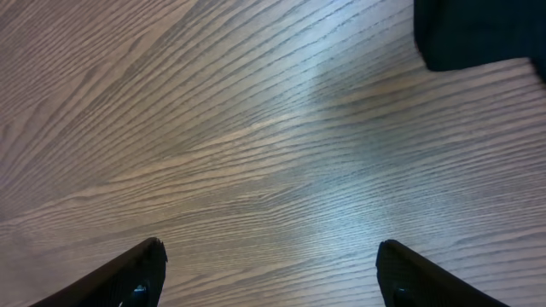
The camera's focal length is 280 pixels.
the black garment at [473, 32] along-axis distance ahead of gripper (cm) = 12.6
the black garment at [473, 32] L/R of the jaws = right
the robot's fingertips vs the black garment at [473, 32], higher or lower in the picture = lower
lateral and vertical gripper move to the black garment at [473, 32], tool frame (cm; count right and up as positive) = 13.2, 6.8
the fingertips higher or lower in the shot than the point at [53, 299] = higher
